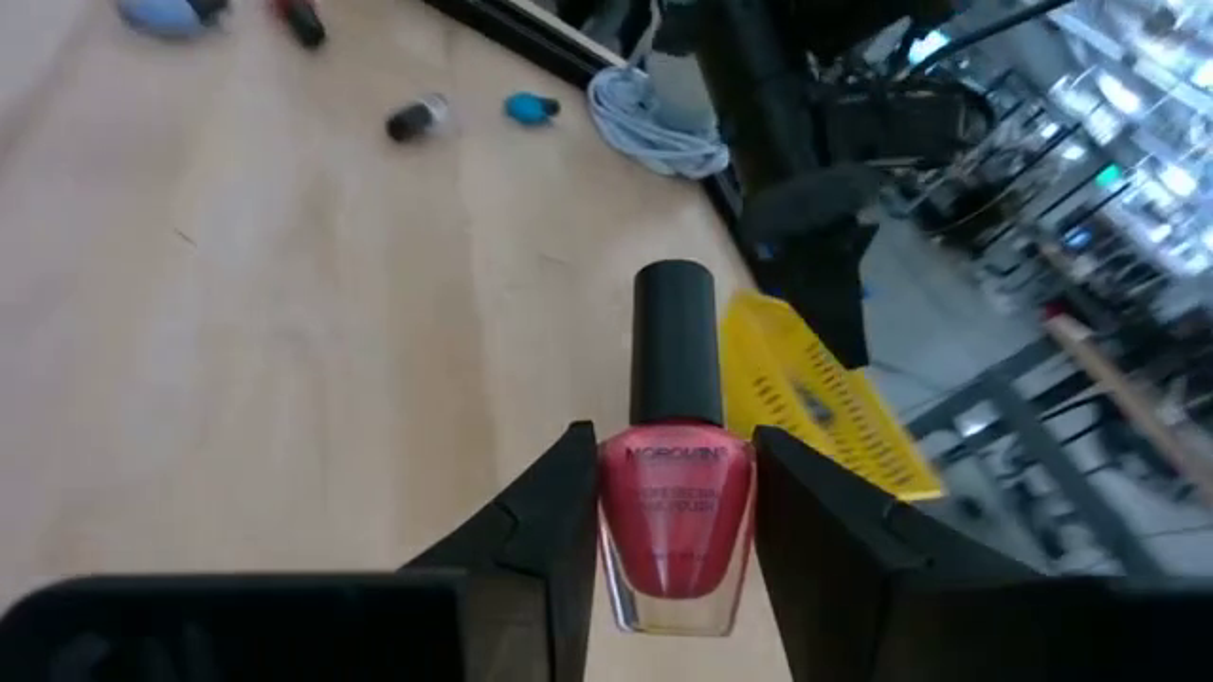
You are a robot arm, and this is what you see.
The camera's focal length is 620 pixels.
Pushing the red nail polish bottle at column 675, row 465 to the yellow tray at column 764, row 387 moves it, in depth from the camera, farther
the yellow tray at column 764, row 387 is the destination; in depth from the camera, the black cap at column 675, row 357 goes farther
In this shot, the vertical image direction of the black cap at column 675, row 357 with respect to the red nail polish bottle is up.
